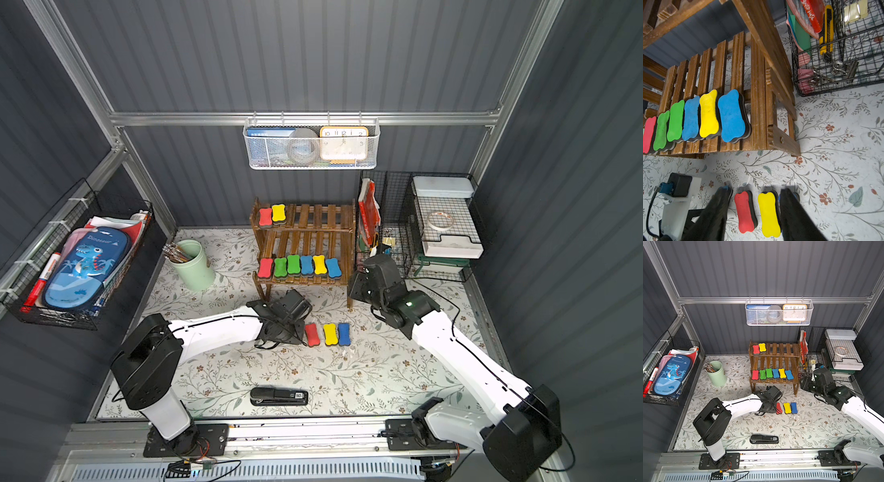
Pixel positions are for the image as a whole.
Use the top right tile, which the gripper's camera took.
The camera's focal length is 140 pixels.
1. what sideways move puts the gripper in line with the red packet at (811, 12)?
Right: 12 centimeters
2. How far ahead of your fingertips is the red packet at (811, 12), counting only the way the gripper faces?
29 centimeters
